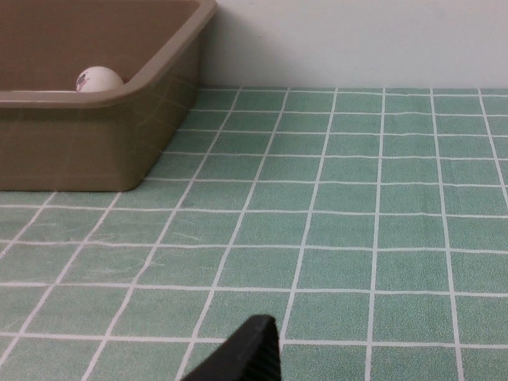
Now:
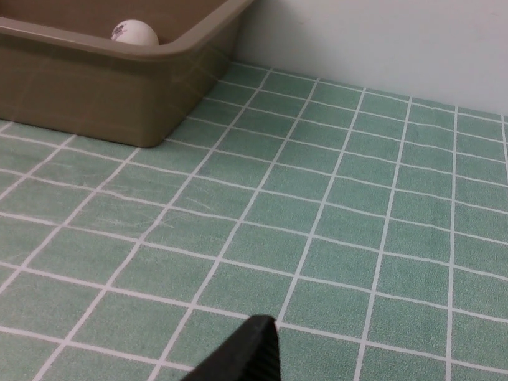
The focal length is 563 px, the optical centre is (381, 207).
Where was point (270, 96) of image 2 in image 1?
[243, 115]
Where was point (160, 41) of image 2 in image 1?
[123, 82]
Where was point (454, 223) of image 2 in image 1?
[445, 206]
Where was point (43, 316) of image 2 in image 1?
[47, 378]
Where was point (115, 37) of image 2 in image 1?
[79, 88]
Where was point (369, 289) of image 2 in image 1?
[368, 289]
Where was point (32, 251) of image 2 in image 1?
[28, 315]
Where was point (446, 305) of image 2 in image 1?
[448, 290]
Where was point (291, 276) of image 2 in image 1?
[288, 291]
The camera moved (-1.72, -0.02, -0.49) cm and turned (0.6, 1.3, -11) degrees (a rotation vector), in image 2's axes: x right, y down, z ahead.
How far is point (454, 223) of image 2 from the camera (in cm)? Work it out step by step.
In image 1: (445, 206)
Lens distortion: small
Without the rotation = (445, 206) rotated by (-0.6, -1.3, 11) degrees = (431, 223)
Disparity in x = 431 - 454 = -23 px
Pixels from centre = 431 - 381 = 50 px
Depth = (focal length · move right - pixels from centre · move ahead) / disparity = (563 · (-1.72) - 50 · (-0.49)) / (-23) = (-968.36 - (-24.5)) / (-23) = -943.86 / (-23) = 41.0 cm
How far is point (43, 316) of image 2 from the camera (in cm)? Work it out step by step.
In image 1: (47, 378)
Lens distortion: small
Without the rotation = (47, 378) rotated by (-0.6, -1.3, 11) degrees = (1, 318)
Disparity in x = 1 - 43 = -42 px
Pixels from centre = 1 - 381 = -380 px
Depth = (focal length · move right - pixels from centre · move ahead) / disparity = (563 · (-1.72) - (-380) · (-0.49)) / (-42) = (-968.36 - 186.2) / (-42) = -1154.56 / (-42) = 27.5 cm
